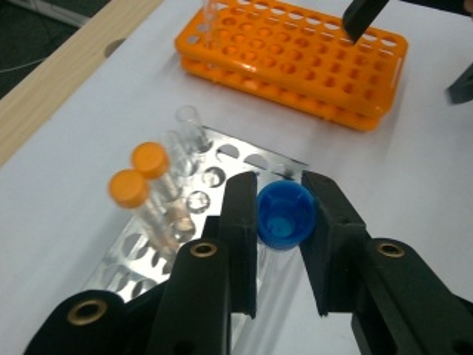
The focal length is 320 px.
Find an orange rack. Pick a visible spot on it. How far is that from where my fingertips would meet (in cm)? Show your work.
Where the fingertips would meet: pixel (275, 199), depth ≈ 11.4 cm
Orange rack: pixel (297, 56), depth ≈ 35.4 cm
Forward = object depth − fingertip depth = 35.4 − 11.4 = 24.0 cm
Right of the fingertips ≈ 4.5 cm
Down from the fingertips ≈ -14.1 cm
Distance = √(forward² + right² + down²) = √(24.0² + 4.5² + (-14.1)²) = 28.2 cm
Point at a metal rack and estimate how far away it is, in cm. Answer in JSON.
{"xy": [138, 262], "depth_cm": 21.2}
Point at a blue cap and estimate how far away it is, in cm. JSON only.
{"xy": [287, 215], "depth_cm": 9.4}
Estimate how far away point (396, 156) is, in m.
0.34
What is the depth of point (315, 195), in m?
0.09
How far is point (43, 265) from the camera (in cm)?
28.3
